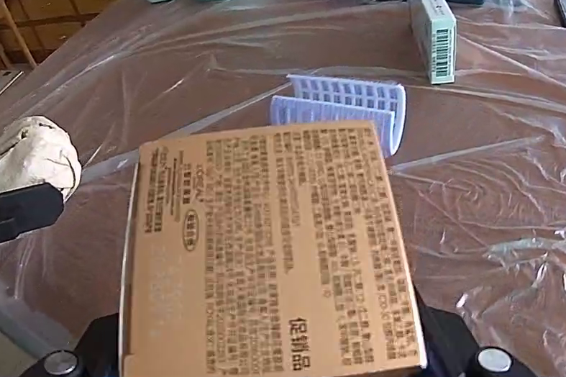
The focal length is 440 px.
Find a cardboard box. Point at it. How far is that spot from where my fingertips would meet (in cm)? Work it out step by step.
Where the fingertips would meet: pixel (280, 291), depth ≈ 12.9 cm
Cardboard box: pixel (265, 258), depth ≈ 8.3 cm
Forward = object depth - fingertip depth = 8.3 - 12.9 = -4.6 cm
Right of the fingertips ≈ -0.3 cm
Down from the fingertips ≈ -1.9 cm
Straight-line distance = sqrt(forward^2 + right^2 + down^2) = sqrt((-4.6)^2 + (-0.3)^2 + (-1.9)^2) = 5.0 cm
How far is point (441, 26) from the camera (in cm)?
25.2
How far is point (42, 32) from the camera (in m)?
2.144
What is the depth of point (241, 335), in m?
0.075
